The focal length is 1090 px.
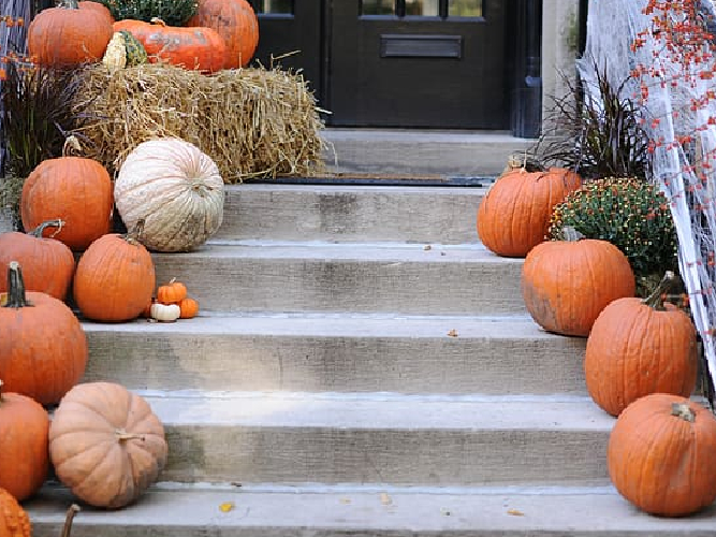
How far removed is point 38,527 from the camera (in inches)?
110

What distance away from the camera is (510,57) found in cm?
576

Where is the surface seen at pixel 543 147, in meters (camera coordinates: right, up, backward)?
(0.87, 0.57, -5.14)

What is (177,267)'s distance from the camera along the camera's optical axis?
3.82 metres

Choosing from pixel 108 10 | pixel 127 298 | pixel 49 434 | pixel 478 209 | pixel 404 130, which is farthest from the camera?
pixel 404 130

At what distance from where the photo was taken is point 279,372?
349cm

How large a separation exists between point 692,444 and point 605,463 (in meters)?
0.36

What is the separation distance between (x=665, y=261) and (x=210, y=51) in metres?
2.20

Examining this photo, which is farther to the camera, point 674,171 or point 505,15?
point 505,15

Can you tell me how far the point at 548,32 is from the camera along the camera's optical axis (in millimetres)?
5223

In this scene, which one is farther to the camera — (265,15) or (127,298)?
(265,15)

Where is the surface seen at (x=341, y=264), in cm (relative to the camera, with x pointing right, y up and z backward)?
(-6, 1, -383)

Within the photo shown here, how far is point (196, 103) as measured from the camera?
14.4 feet

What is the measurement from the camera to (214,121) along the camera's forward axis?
4464mm

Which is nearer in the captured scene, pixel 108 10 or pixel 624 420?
pixel 624 420

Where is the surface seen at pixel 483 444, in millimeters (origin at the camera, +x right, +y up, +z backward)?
(365, -510, -3186)

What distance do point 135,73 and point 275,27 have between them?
1700mm

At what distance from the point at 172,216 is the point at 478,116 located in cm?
252

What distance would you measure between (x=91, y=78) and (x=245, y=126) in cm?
68

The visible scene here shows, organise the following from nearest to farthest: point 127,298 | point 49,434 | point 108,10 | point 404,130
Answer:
point 49,434, point 127,298, point 108,10, point 404,130

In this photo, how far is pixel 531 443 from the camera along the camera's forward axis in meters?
3.19

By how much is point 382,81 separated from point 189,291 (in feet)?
7.85

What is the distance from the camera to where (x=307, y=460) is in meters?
3.17
